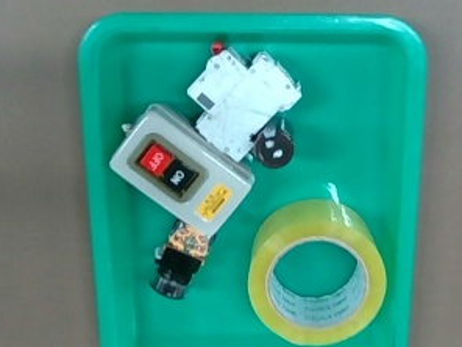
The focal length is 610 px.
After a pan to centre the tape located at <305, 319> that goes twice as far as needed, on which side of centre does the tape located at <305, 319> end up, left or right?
left

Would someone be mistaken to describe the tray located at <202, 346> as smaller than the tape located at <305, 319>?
yes

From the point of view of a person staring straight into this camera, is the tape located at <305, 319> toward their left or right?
left

